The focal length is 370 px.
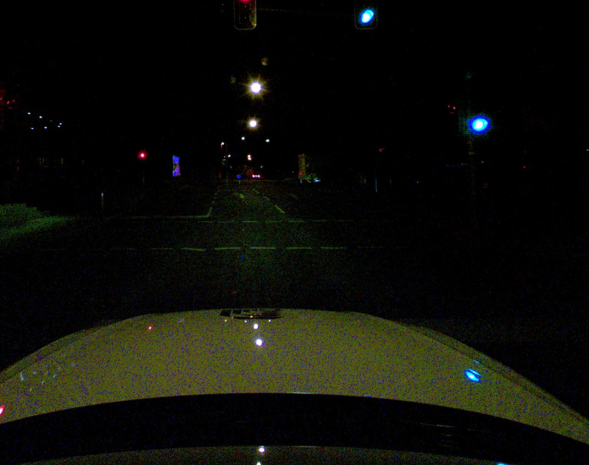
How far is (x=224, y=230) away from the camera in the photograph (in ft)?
31.5

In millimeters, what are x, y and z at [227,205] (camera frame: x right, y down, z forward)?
(-2949, -1114, 16196)

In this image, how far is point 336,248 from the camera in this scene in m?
7.60

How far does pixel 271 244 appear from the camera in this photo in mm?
7931

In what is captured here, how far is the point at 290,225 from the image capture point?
1057 centimetres

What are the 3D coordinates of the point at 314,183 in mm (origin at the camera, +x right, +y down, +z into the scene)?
(1664, -4070, 31916)

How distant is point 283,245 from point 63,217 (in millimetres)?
7817

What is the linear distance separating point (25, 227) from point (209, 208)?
705 centimetres

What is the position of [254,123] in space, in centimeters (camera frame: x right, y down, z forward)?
(-524, -1403, 4729)

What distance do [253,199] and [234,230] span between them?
410 inches

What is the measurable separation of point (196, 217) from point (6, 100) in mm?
6572

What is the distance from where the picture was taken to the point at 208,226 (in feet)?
33.8

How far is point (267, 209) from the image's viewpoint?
14.7m

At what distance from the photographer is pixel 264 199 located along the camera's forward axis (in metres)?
19.5

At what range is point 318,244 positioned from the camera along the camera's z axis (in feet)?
25.8

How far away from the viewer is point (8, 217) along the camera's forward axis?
9.45 metres
